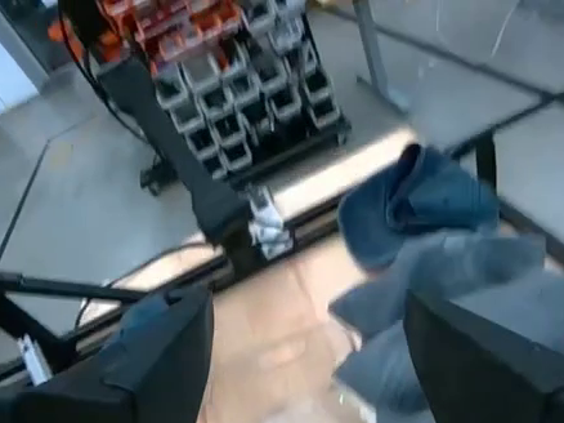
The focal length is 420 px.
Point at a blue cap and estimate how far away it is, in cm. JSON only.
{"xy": [417, 200], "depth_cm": 62.2}
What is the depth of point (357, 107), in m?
2.623
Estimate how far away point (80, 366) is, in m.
0.065
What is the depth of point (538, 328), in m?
0.276
